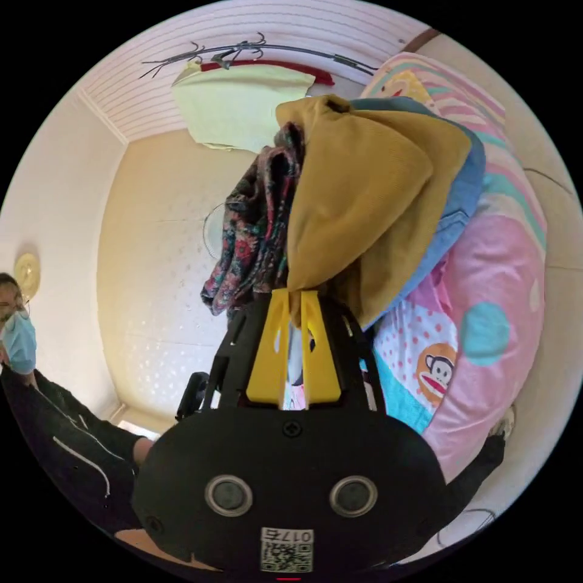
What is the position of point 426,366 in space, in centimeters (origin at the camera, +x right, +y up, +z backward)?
(21.0, -10.6, -20.4)

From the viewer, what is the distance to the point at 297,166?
0.557 ft

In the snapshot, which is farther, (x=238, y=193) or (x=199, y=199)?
(x=199, y=199)

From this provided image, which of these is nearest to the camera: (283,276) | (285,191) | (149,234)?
(285,191)

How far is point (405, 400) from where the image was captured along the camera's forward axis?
22.6 centimetres

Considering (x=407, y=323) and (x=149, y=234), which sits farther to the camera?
(x=149, y=234)

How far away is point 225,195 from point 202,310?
1023 mm

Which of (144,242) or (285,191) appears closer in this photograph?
(285,191)

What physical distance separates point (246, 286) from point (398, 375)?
318 millimetres

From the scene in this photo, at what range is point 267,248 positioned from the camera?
24.7 cm

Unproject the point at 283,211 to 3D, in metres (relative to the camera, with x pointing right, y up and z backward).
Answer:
(-0.012, 0.117, -0.210)

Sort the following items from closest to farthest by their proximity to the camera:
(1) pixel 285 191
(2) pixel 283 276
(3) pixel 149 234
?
(1) pixel 285 191 < (2) pixel 283 276 < (3) pixel 149 234

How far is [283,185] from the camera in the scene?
189mm

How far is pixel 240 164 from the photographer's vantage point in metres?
1.242

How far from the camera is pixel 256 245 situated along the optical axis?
0.237 m

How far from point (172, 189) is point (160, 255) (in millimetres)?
610

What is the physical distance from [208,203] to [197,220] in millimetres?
176

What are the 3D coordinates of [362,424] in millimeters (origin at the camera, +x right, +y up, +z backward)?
(24, -42, -45)

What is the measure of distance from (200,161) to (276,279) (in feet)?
5.600

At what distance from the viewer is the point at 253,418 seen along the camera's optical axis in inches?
1.87

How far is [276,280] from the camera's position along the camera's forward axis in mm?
269

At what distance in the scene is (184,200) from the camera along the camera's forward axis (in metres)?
1.161

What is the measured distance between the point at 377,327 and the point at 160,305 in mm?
1719
